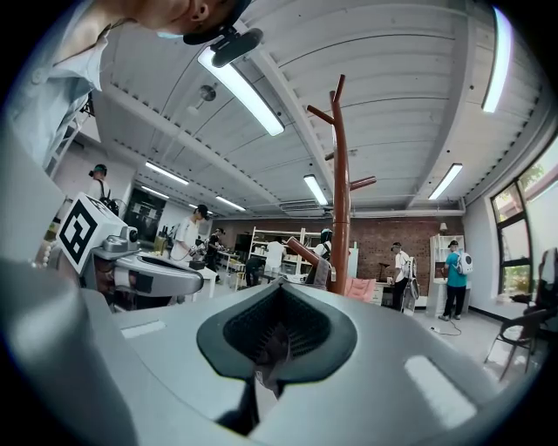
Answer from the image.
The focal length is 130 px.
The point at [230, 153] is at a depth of 8.0 ft.
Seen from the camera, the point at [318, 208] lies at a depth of 12.5 ft.
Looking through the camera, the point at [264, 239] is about 14.9 ft away.
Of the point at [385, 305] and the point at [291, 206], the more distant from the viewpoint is the point at [291, 206].
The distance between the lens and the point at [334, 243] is 0.7 ft.
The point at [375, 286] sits 8.1 ft from the camera.
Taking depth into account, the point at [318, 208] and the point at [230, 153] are 9.0 ft apart.
